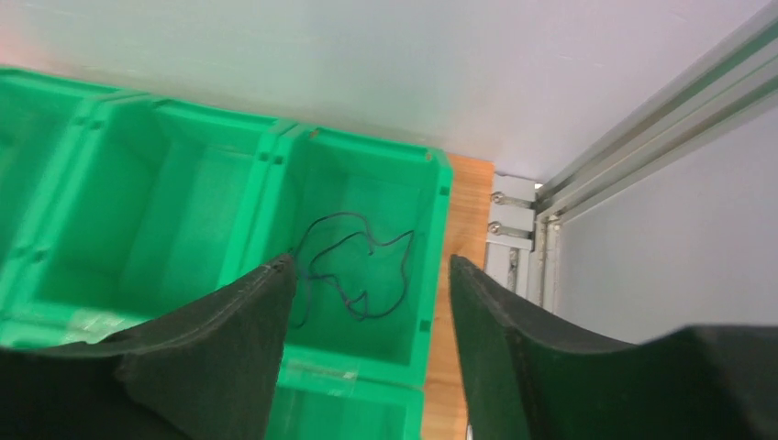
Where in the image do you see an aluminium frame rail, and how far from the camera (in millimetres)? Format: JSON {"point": [642, 119], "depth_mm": 254}
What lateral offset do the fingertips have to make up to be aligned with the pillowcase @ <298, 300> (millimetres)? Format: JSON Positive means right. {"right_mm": null}
